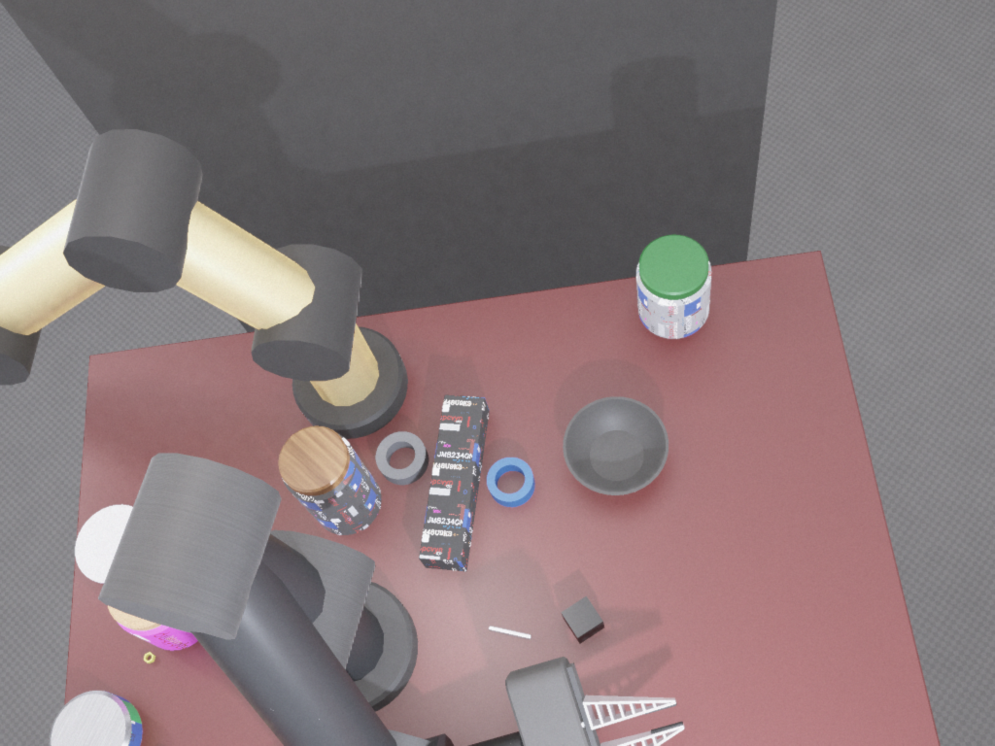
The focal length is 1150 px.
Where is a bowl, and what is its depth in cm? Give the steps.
Position in the image: (615, 446)
Opposite edges: (563, 445), (668, 445)
Span in the image = 668 − 563 = 105 px
True span ≈ 10.8 cm
Distance from the camera = focal length × true span ÷ span in the image = 1150 × 10.8 ÷ 105 = 118.3 cm
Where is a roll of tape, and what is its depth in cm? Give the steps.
Position in the image: (504, 468)
Opposite edges: (502, 458), (518, 505)
Span in the image = √((518 − 502)² + (505 − 458)²) = 50 px
True span ≈ 5.3 cm
Distance from the camera = focal length × true span ÷ span in the image = 1150 × 5.3 ÷ 50 = 121.9 cm
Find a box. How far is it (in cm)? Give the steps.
Position in the image: (455, 484)
Opposite edges: (442, 569), (466, 396)
Span in the image = √((466 − 442)² + (569 − 396)²) = 175 px
True span ≈ 18.5 cm
Distance from the camera = focal length × true span ÷ span in the image = 1150 × 18.5 ÷ 175 = 121.6 cm
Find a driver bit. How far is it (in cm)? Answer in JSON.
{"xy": [510, 632], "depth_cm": 114.9}
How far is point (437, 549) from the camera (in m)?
1.161
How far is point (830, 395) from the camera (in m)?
1.211
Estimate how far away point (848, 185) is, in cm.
227.8
